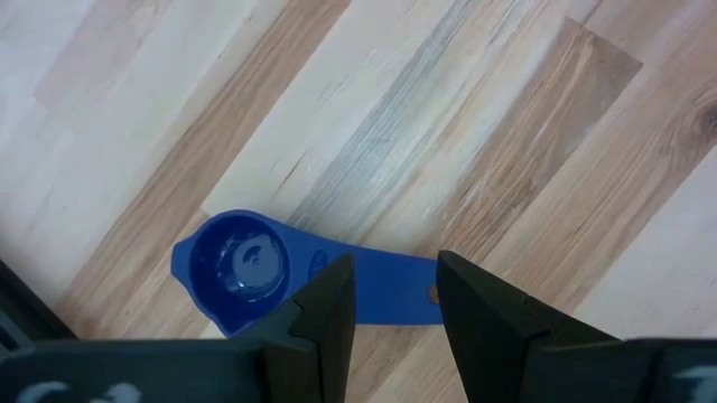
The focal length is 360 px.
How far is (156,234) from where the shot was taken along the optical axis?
19.8cm

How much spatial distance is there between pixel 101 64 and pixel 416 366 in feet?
0.79

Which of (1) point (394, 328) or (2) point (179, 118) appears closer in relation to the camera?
(1) point (394, 328)

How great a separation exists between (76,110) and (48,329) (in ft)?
0.41

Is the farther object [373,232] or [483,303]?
[373,232]

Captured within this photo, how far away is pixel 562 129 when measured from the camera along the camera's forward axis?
0.544 ft

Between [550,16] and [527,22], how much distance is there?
0.035 ft

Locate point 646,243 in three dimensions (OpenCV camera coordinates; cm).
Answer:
(12.5, 1.7, 15.8)

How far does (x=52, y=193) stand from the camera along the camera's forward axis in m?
0.21

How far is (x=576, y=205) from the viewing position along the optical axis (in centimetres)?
16.3

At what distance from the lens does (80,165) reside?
20.8 cm

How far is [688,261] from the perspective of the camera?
0.15 m

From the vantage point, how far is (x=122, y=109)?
20.5 centimetres

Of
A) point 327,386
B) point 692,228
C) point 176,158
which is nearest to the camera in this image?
point 327,386

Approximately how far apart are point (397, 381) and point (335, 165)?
109 millimetres

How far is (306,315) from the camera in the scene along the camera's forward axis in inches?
2.62

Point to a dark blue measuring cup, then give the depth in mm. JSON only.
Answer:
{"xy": [242, 269], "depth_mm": 181}

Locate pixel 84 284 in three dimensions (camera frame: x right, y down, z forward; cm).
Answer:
(-15.8, 4.5, 20.4)
